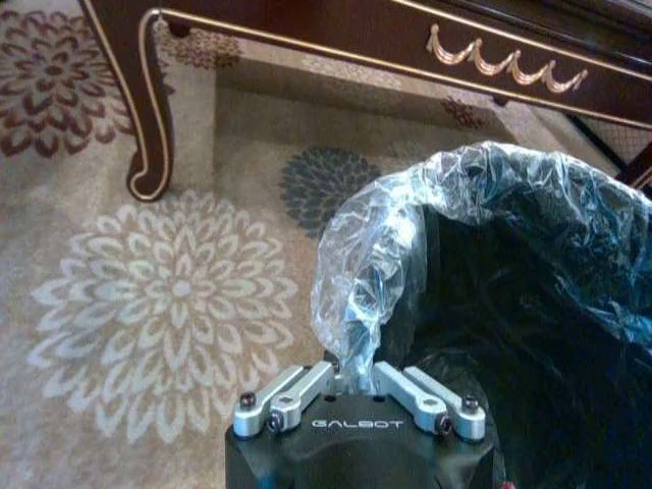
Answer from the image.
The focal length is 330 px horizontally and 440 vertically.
Depth to the spot at pixel [459, 63], please. (Unit: centimeters) Don't use digits.
Answer:
Seventy-two centimetres.
How far from the trash bin seen at [509, 306] is the spot at pixel [47, 52]? (Unit: centimeters) Don't use digits.
Answer:
One hundred twenty-one centimetres.
Farther one, the spot at pixel [343, 408] or the trash bin seen at [509, 306]?
Answer:
The trash bin seen at [509, 306].
What's the depth to the spot at pixel [47, 52]? (Unit: centimeters) Don't use digits.
Answer:
Ninety-one centimetres.
What is the direct line distance between the spot at pixel [343, 408] and the spot at pixel [204, 183]? (Unit: centimeters) Don't use digits.
Answer:
Seventy-five centimetres.
Looking at this photo, what's the depth of the spot at pixel [204, 183]? (Unit: centimeters) Don't use digits.
Answer:
Eighty centimetres.
